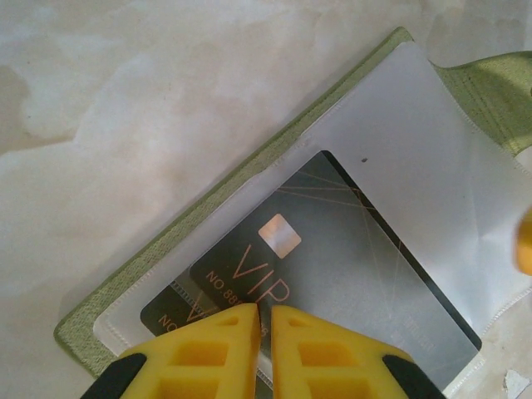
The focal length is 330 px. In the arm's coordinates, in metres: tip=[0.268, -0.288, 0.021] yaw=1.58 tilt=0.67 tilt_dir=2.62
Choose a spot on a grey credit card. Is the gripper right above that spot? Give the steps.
Grey credit card: at (314, 249)
Going straight down, the gripper lands at: (254, 315)
Offset right in the picture ≈ 0.019 m
Offset up in the picture ≈ 0.020 m
Picture right, in the arm's axes = (cos(yaw), sin(yaw)) = (cos(1.58), sin(1.58)) = (-0.009, 1.000)
Picture up, in the arm's axes = (-sin(yaw), cos(yaw)) = (-1.000, -0.009)
Move = offset right × picture right + offset up × picture up = 0.019 × (-0.009, 1.000) + 0.020 × (-1.000, -0.009) = (-0.020, 0.019) m
New position = tip + move = (0.268, -0.288) + (-0.020, 0.019) = (0.248, -0.269) m
Distance to move = √((-0.020)² + 0.019²) = 0.028 m
Lined up (within 0.02 m)? 0.028 ≥ 0.02, so no
